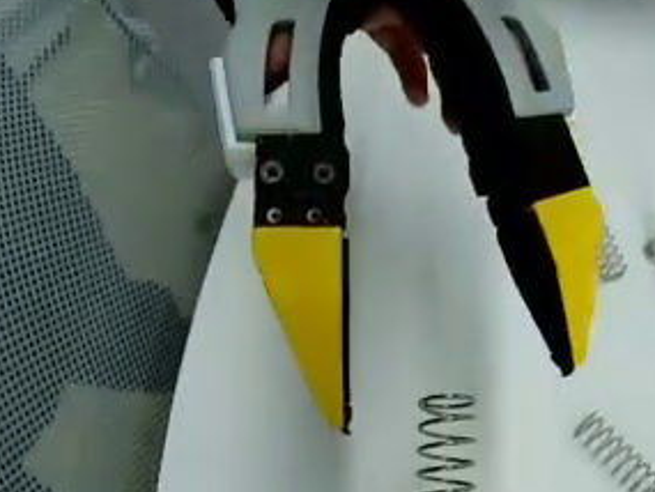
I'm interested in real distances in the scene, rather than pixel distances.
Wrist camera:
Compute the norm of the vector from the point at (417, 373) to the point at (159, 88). Roughly 21.1 centimetres.
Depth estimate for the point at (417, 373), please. Roughly 20.7 centimetres.
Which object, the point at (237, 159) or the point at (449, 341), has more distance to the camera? The point at (449, 341).
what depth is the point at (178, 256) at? Roughly 27.4 centimetres.
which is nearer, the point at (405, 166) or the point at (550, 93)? The point at (550, 93).
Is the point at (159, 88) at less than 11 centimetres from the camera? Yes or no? No.
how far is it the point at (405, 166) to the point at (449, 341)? Roughly 11.1 centimetres.
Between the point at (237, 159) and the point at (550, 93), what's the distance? Roughly 8.4 centimetres.
